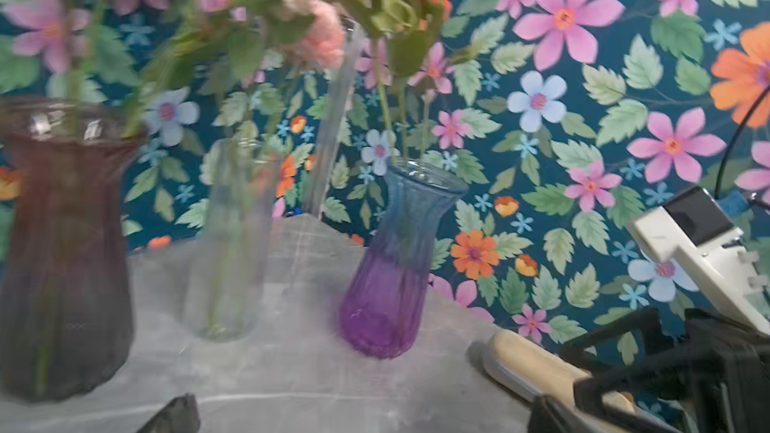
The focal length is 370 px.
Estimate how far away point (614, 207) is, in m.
0.574
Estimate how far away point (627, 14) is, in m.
0.533
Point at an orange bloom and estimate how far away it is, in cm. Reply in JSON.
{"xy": [749, 70], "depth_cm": 47.6}
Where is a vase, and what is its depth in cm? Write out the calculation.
Pixel: (379, 319)
Opposite edges: (367, 354), (431, 167)
Size in pixels = √((431 - 367)² + (354 - 167)²) = 198 px
Actual size ≈ 23.0 cm
Distance = focal length · actual size / size in pixels = 370 · 23.0 / 198 = 43.0 cm
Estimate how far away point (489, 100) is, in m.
0.649
